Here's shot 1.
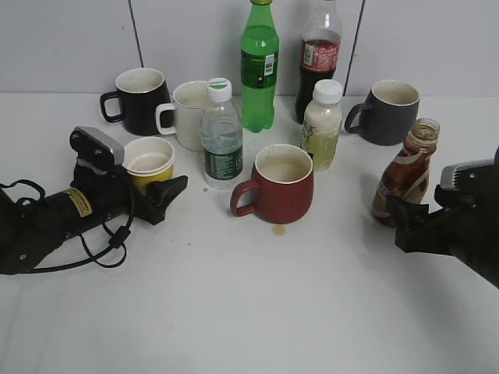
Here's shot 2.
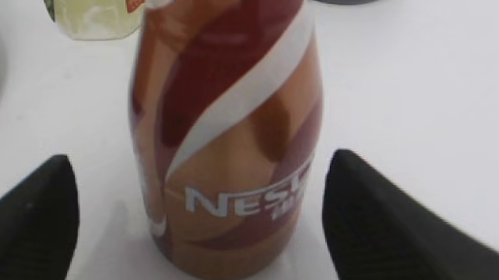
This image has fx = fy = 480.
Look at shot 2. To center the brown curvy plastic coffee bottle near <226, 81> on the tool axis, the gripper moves 0.5 cm right and 3.3 cm up.
